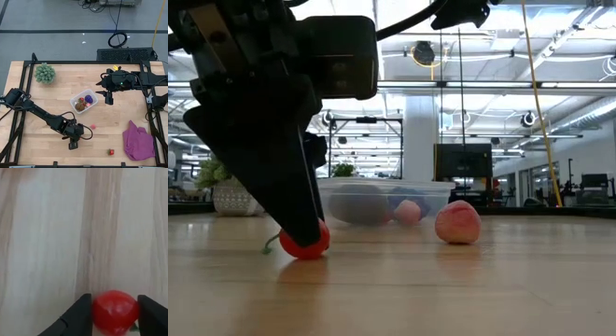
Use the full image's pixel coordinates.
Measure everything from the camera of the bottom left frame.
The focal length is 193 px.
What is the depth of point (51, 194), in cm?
10.7
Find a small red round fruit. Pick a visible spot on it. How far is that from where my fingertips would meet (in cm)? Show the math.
Where the fingertips would meet: pixel (118, 305), depth ≈ 11.0 cm
Small red round fruit: pixel (114, 313), depth ≈ 9.4 cm
Forward = object depth - fingertip depth = 9.4 - 11.0 = -1.6 cm
Right of the fingertips ≈ -0.3 cm
Down from the fingertips ≈ 0.1 cm
Distance = √(forward² + right² + down²) = √((-1.6)² + (-0.3)² + 0.1²) = 1.6 cm
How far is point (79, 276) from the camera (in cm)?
10.7
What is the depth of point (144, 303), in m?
0.09
